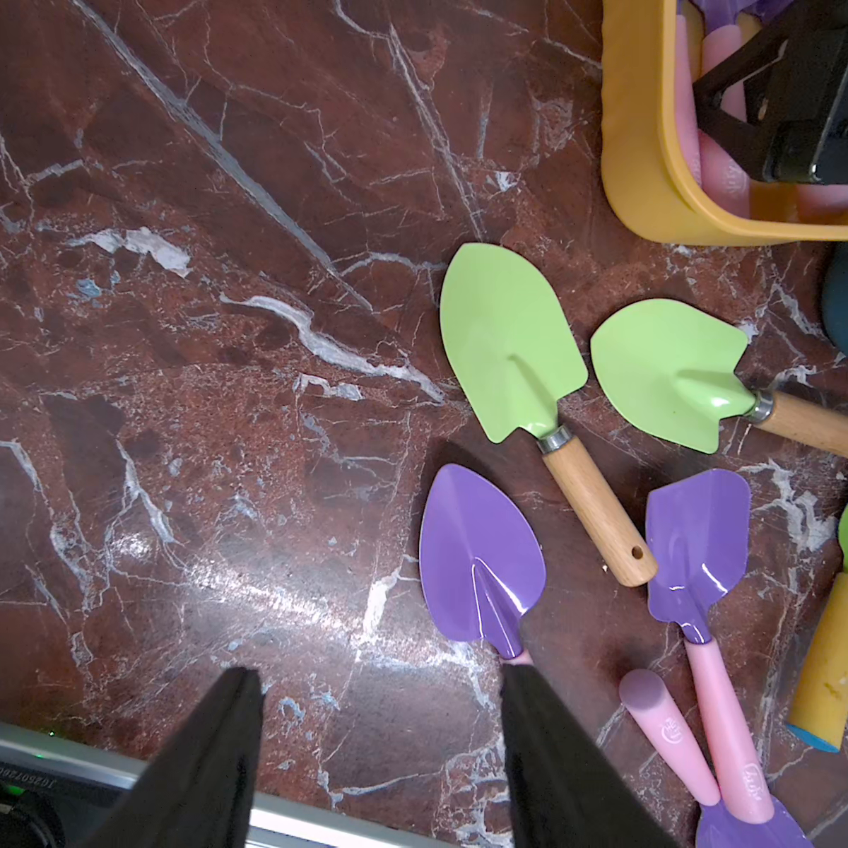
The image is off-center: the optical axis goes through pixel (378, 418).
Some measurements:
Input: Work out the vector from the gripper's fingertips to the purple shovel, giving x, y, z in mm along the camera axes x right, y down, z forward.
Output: (57, 20, 168)
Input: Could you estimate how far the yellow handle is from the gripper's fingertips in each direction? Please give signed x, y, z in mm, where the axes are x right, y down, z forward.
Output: (280, 83, 197)
